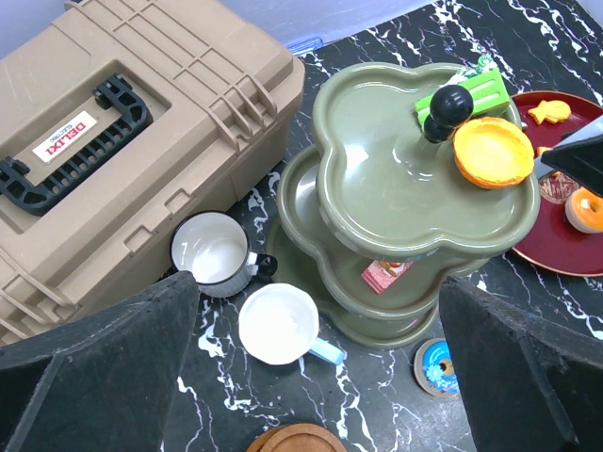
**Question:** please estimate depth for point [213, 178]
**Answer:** 405 millimetres.

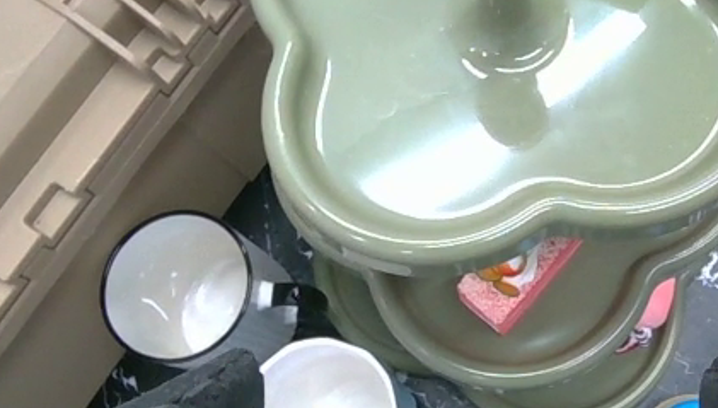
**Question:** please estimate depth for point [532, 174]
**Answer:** 246 millimetres.

